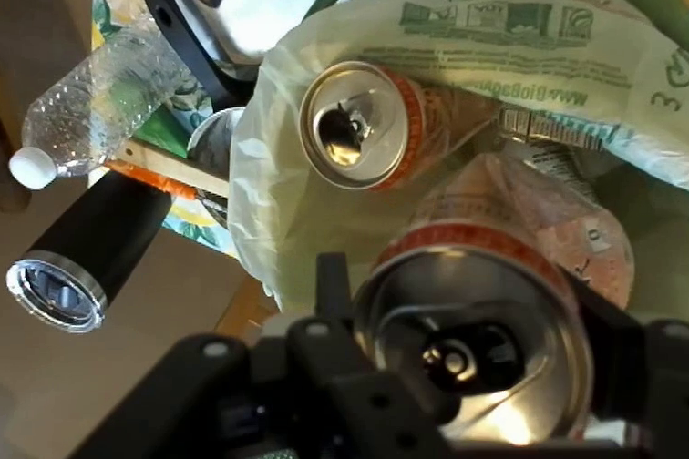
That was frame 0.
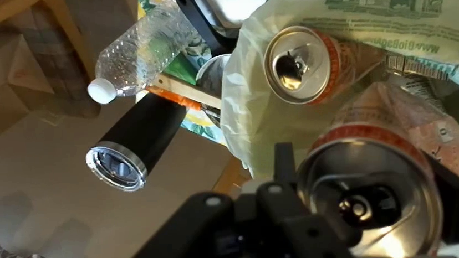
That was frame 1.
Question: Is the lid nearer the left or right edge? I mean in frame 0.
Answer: left

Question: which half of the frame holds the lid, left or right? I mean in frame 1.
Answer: left

